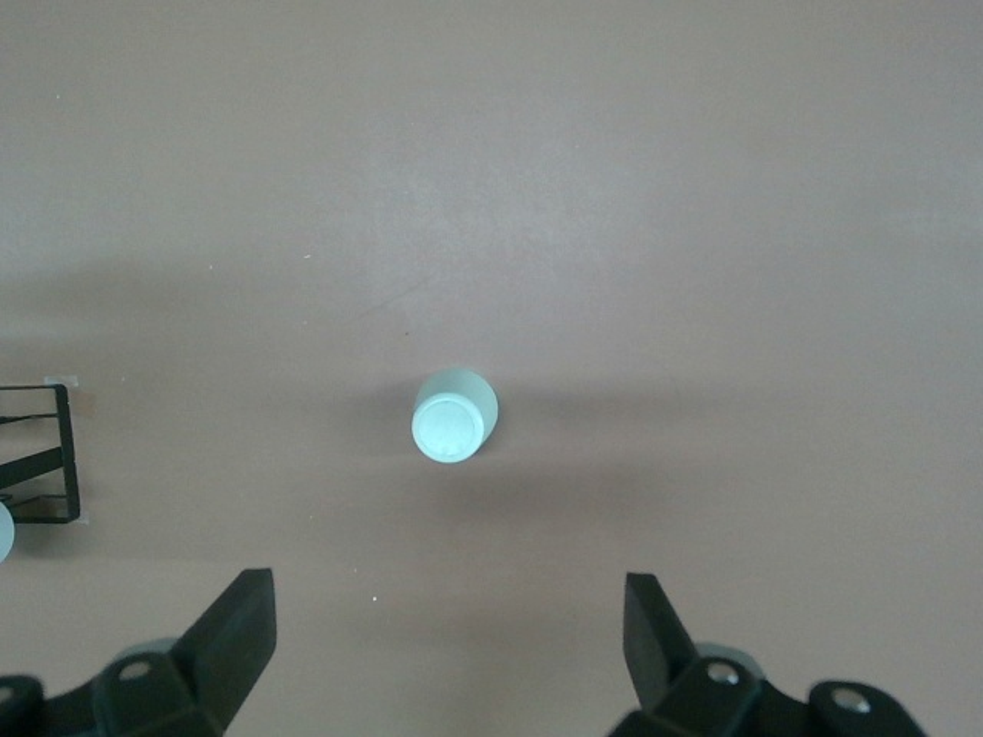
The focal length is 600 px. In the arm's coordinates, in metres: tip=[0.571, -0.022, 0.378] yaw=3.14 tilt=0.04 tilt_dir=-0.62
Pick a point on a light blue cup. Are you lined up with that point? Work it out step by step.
Light blue cup: at (455, 415)
Spot straight below the gripper: (491, 400)
Offset right in the picture ≈ -0.026 m
Offset up in the picture ≈ -0.003 m
Picture right, in the arm's axes = (cos(yaw), sin(yaw)) = (cos(3.14), sin(3.14)) = (-1.000, 0.002)
Picture up, in the arm's axes = (-sin(yaw), cos(yaw)) = (-0.002, -1.000)
Move = offset right × picture right + offset up × picture up = -0.026 × (-1.000, 0.002) + (-0.003) × (-0.002, -1.000) = (0.026, 0.003) m
Goal = tip + move = (0.571, -0.022) + (0.026, 0.003) = (0.597, -0.019) m
Length of the move = √(0.026² + 0.003²) = 0.026 m
Lined up (within 0.02 m)? 0.026 ≥ 0.02, so no
